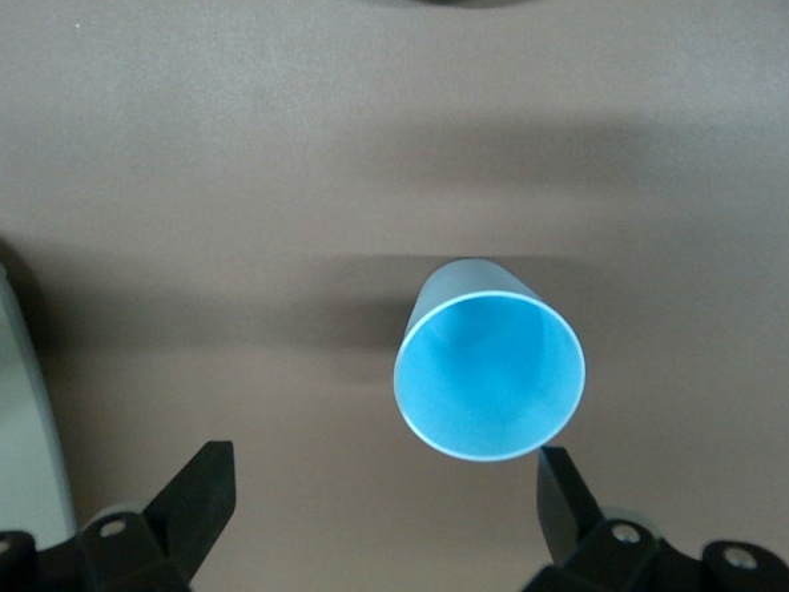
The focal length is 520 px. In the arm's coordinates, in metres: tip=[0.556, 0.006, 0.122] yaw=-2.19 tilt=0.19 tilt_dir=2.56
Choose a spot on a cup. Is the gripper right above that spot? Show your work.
Cup: at (490, 359)
Spot straight below the gripper: (393, 387)
Offset right in the image ≈ 0.048 m
Offset up in the image ≈ -0.015 m (as if seen from straight overhead; perspective puts the point's pixel above the landing spot)
Image right, in the arm's axes = (cos(yaw), sin(yaw)) = (cos(-2.19), sin(-2.19)) = (-0.580, -0.814)
Image up, in the arm's axes = (-sin(yaw), cos(yaw)) = (0.814, -0.580)
Move = offset right × image right + offset up × image up = 0.048 × (-0.580, -0.814) + (-0.015) × (0.814, -0.580) = (-0.040, -0.030) m
Target = tip + move = (0.556, 0.006) + (-0.040, -0.030) = (0.516, -0.024) m
Distance to move = √((-0.040)² + (-0.030)²) = 0.050 m
Lined up (within 0.02 m)? 0.050 ≥ 0.02, so no
